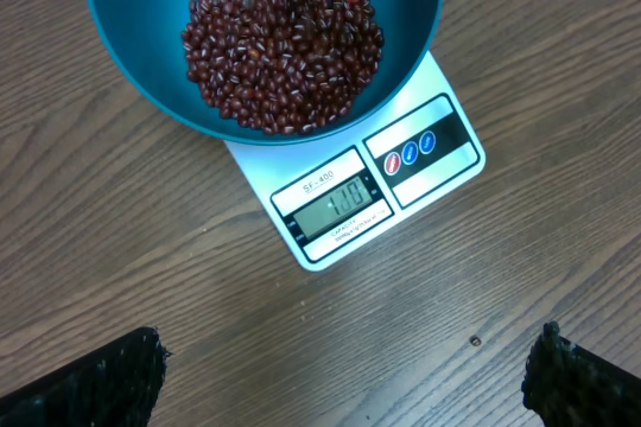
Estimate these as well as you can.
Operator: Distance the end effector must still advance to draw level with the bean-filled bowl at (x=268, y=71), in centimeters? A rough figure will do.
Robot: 17
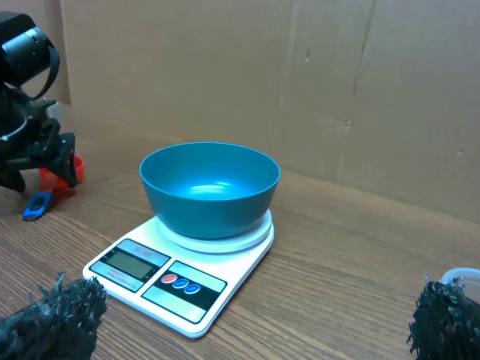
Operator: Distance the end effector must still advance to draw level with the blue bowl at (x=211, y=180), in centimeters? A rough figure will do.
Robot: 36
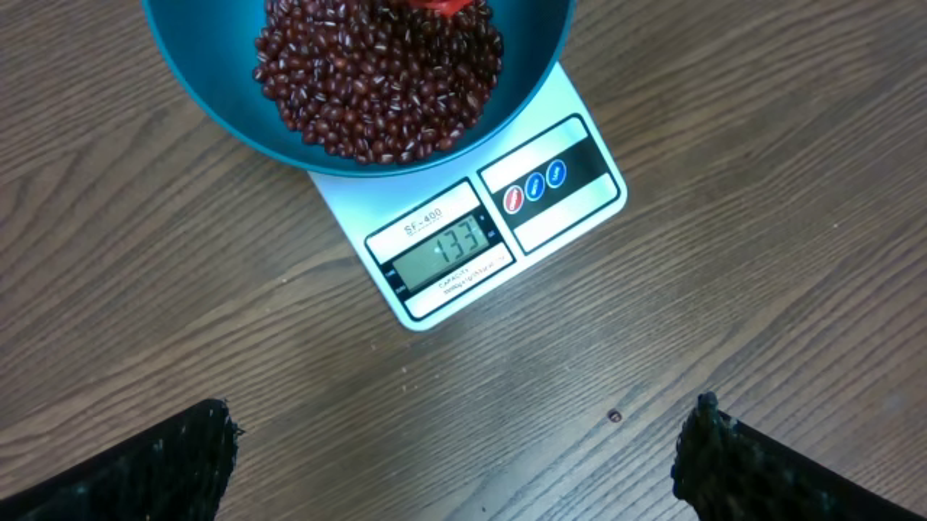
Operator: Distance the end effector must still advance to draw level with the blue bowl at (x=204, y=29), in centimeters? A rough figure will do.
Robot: 16
